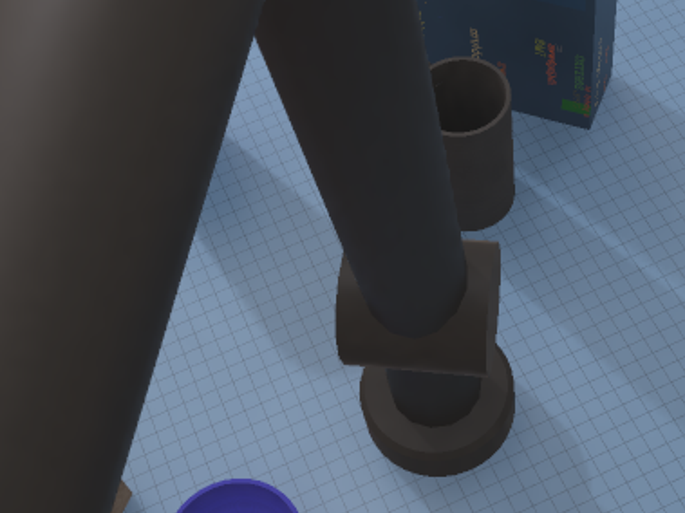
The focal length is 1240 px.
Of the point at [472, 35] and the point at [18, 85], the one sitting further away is the point at [472, 35].
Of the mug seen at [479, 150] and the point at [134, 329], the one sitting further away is the mug seen at [479, 150].
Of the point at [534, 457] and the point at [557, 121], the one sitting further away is the point at [557, 121].
